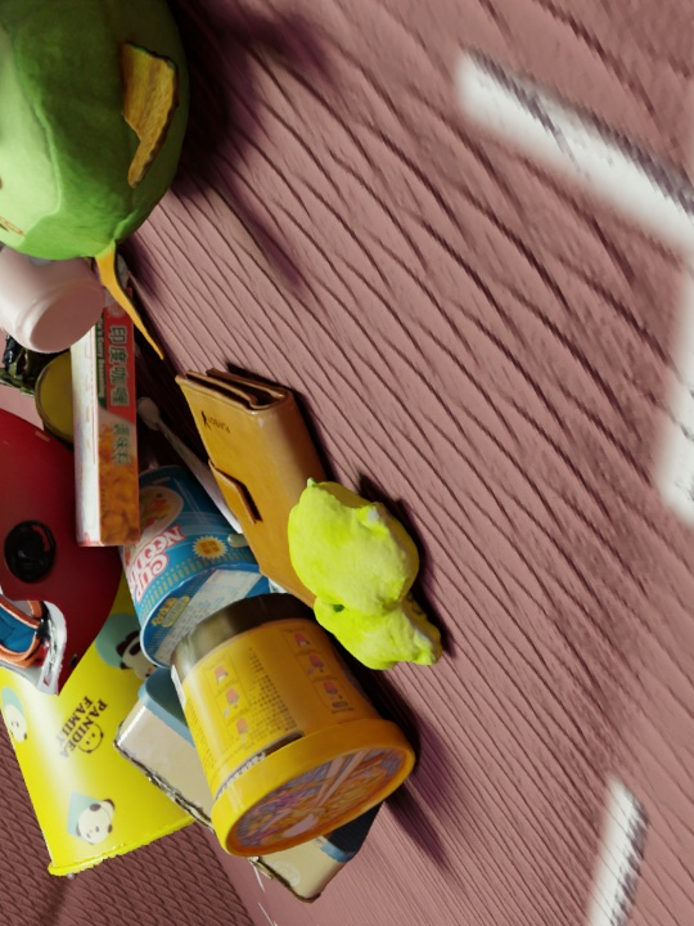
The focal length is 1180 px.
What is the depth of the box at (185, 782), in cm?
76.5
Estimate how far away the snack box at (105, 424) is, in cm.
73.7
